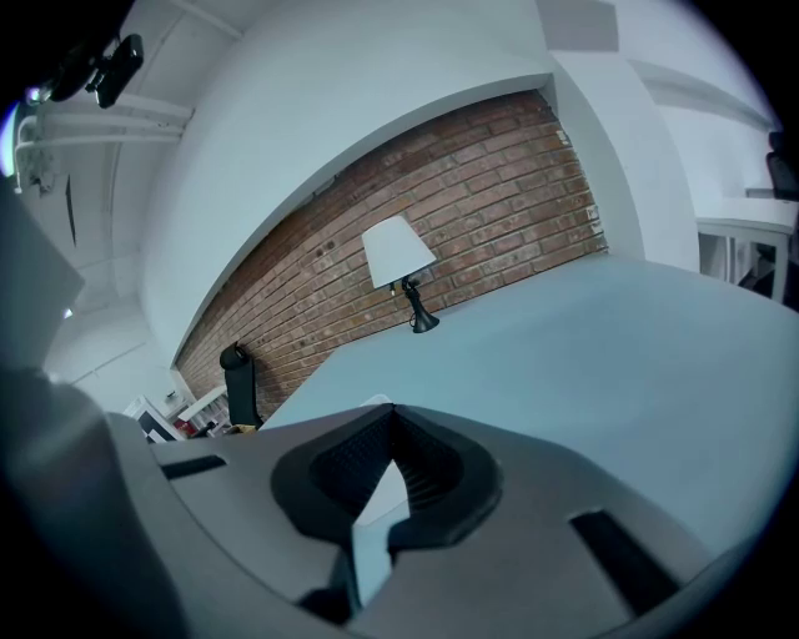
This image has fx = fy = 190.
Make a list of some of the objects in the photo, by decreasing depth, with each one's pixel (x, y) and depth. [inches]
1. black office chair: [239, 367], 42.0 in
2. white shade table lamp: [393, 251], 19.9 in

